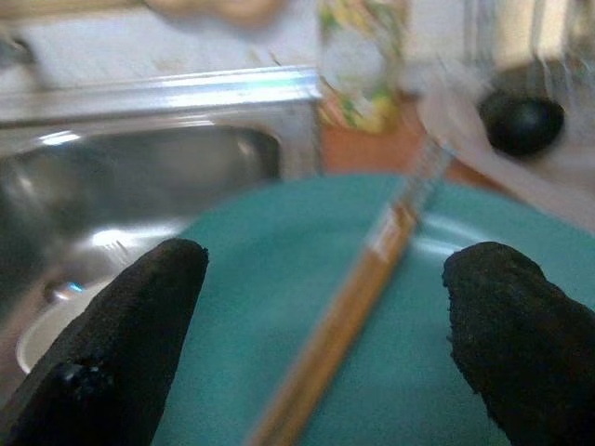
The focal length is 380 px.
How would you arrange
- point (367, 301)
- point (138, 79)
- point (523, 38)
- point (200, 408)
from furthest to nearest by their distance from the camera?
point (138, 79) → point (523, 38) → point (367, 301) → point (200, 408)

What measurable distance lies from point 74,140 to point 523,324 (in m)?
0.494

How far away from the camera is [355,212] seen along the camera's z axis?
0.214 m

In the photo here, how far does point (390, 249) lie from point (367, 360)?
52 mm

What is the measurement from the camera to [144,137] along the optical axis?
433mm

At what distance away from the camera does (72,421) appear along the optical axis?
0.180 ft

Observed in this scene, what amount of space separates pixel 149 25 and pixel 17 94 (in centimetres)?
21.7

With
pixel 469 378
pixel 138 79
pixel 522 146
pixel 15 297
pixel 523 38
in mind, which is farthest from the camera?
pixel 138 79

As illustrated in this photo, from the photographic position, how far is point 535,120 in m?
0.241

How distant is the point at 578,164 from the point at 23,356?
46.6cm

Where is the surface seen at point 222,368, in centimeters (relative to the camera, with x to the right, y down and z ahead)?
(-3.1, 6.2, 15.4)

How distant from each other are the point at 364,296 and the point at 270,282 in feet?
0.163

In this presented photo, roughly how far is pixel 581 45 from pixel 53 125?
58.0 cm

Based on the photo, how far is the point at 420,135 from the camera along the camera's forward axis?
1.184ft

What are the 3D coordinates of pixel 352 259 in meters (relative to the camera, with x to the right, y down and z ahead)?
(0.030, 0.022, 0.201)

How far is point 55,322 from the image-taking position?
1.200 ft

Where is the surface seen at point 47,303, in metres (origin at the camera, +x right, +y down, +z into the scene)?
(-0.285, 0.097, 0.427)

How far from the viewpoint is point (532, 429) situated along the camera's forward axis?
0.067 meters

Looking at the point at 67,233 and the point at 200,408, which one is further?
the point at 67,233

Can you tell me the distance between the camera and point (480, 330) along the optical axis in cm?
8.1

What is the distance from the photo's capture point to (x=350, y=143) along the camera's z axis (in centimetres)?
36.1

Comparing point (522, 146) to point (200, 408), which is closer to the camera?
point (200, 408)

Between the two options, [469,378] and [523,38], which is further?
[523,38]
